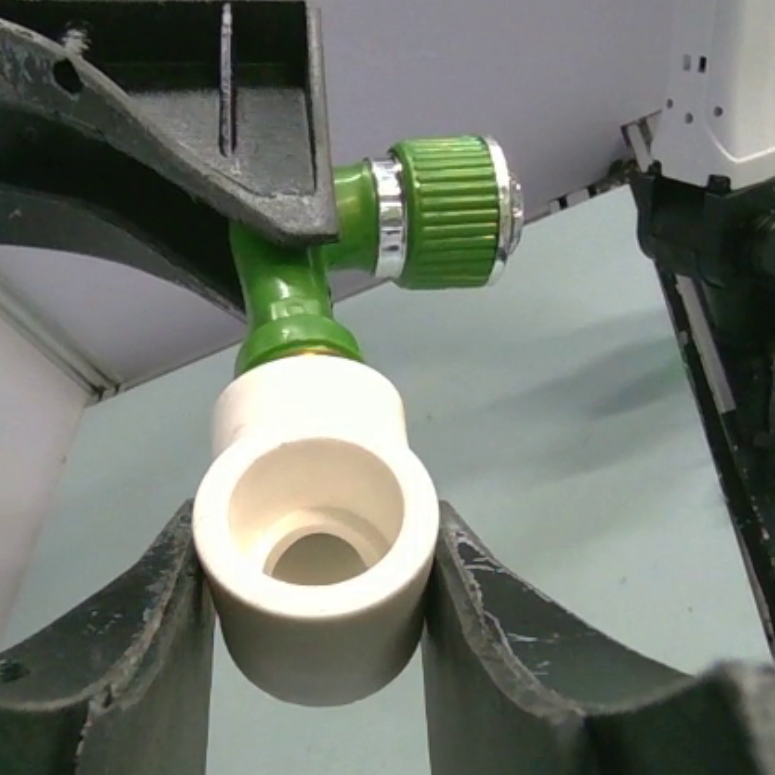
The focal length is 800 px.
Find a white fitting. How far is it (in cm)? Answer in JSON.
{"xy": [316, 506], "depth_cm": 12.8}
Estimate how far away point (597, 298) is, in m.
0.676
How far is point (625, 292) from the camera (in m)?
0.663
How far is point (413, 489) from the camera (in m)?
0.113
